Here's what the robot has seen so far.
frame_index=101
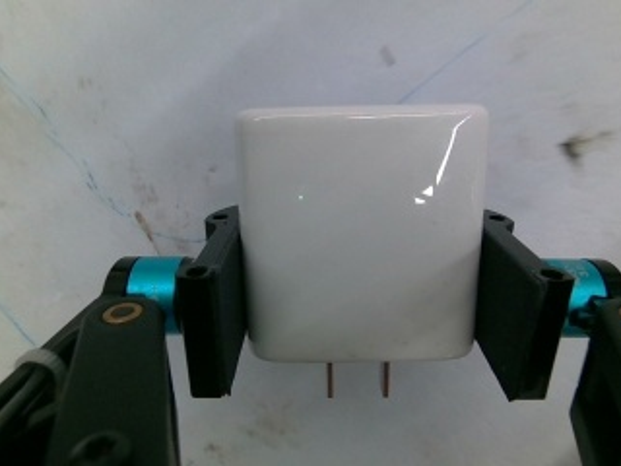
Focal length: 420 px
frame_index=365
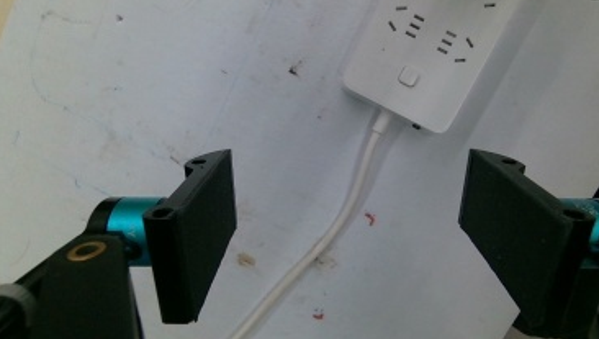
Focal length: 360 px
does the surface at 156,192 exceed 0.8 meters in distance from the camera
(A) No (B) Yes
(A) No
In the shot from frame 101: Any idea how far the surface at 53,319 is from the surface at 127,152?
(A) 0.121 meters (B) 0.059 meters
(B) 0.059 meters
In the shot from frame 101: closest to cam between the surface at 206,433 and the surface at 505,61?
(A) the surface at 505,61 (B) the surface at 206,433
(A) the surface at 505,61
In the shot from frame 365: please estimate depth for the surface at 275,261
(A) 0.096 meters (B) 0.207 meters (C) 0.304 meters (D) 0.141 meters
(C) 0.304 meters
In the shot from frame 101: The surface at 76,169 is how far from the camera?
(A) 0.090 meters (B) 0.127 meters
(B) 0.127 meters
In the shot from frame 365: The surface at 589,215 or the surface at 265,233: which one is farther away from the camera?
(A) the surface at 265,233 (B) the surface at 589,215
(A) the surface at 265,233
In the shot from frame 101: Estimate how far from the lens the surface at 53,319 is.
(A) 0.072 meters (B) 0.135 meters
(B) 0.135 meters
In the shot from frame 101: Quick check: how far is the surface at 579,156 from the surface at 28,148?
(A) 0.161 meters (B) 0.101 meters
(A) 0.161 meters
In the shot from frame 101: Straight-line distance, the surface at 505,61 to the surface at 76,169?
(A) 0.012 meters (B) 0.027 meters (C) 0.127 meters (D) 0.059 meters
(C) 0.127 meters
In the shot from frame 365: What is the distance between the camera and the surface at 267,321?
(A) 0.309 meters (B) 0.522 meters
(A) 0.309 meters
